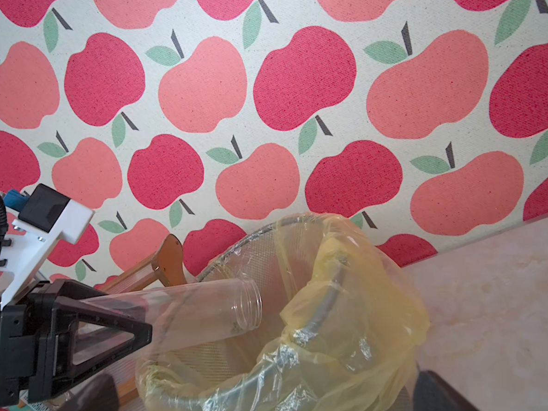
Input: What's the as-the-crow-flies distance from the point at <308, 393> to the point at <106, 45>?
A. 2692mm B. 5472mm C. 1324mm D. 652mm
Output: D
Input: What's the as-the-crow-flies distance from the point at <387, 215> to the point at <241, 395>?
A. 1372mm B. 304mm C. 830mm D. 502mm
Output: D
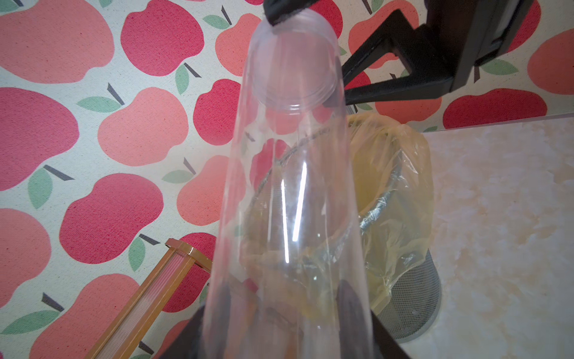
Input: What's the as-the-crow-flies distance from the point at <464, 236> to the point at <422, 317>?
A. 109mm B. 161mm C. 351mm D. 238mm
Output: B
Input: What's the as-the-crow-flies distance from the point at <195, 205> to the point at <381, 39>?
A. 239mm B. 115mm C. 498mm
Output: C
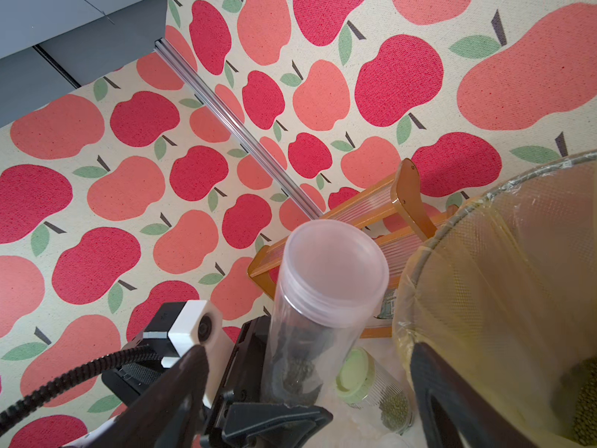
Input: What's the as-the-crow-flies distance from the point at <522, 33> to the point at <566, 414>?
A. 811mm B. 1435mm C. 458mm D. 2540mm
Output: C
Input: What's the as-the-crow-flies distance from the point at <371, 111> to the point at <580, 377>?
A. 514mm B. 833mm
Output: A
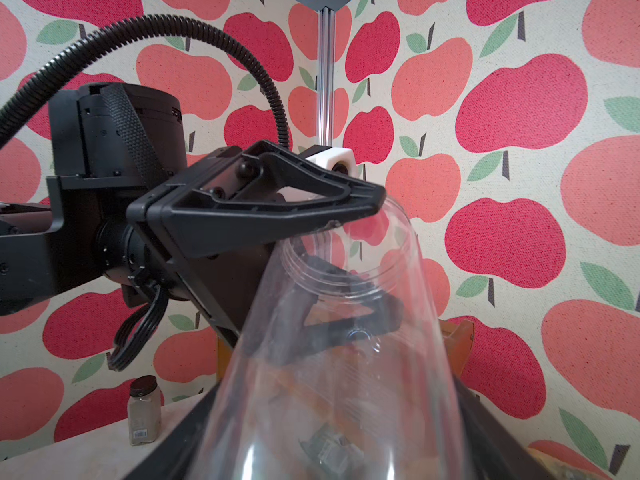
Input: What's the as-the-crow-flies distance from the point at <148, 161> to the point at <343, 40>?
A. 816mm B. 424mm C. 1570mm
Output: A
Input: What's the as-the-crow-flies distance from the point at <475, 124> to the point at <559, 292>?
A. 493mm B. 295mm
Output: B
